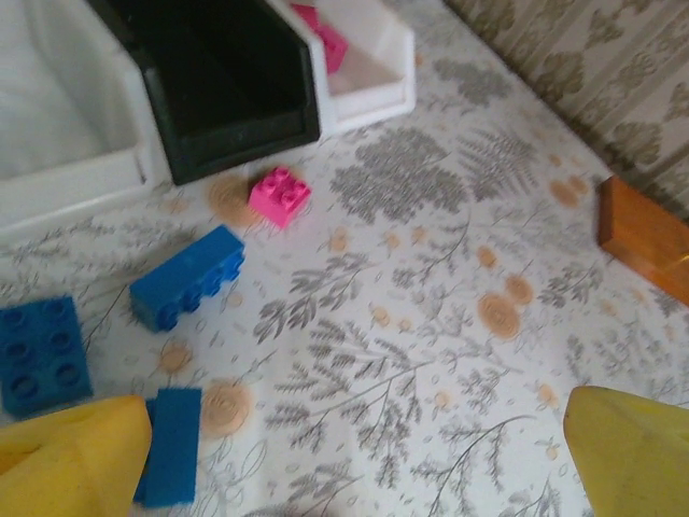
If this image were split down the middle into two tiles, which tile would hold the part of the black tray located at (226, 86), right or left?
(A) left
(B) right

A

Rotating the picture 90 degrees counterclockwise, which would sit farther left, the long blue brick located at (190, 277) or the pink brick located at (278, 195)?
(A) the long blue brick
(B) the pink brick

B

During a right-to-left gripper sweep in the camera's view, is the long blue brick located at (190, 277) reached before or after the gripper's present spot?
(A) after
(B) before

A

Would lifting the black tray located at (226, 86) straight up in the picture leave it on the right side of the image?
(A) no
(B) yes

A

